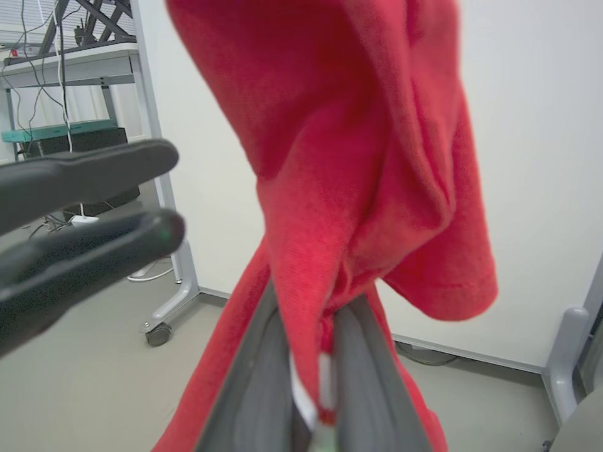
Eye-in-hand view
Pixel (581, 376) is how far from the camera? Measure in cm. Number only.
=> 58.1
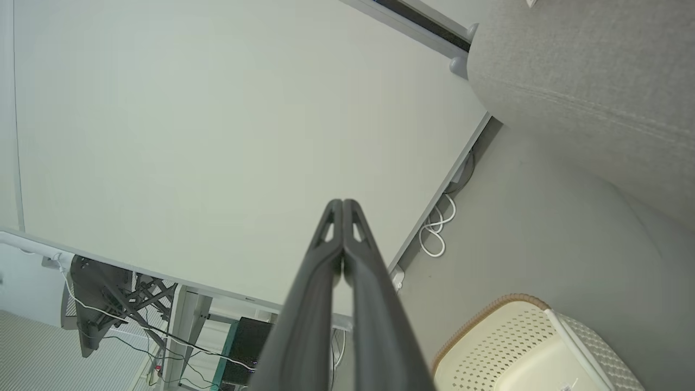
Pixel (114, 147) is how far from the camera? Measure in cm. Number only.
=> 69.2
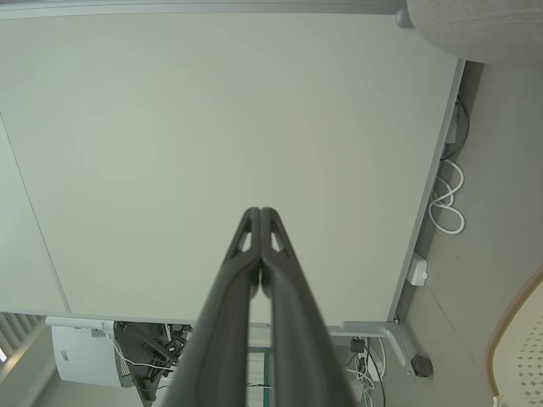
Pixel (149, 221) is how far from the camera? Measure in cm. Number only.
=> 82.5
